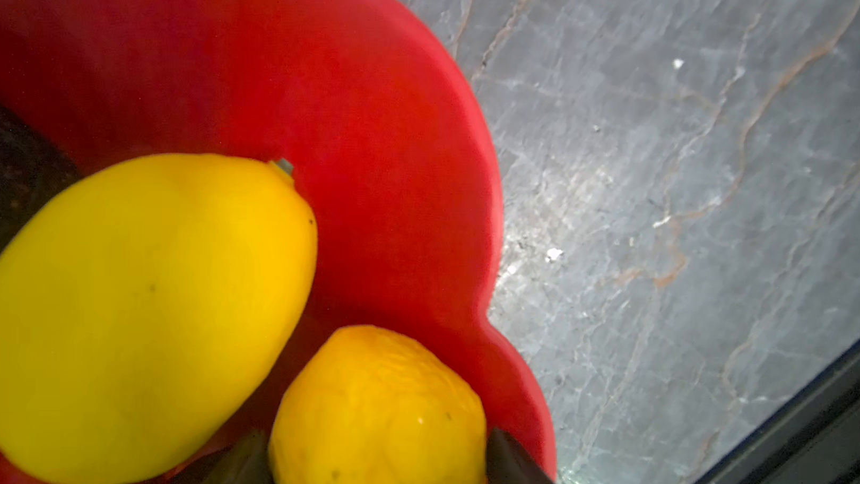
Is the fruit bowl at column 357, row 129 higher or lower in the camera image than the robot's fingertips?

higher

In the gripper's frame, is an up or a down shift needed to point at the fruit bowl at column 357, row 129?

up

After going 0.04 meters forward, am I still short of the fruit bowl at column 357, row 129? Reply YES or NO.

NO

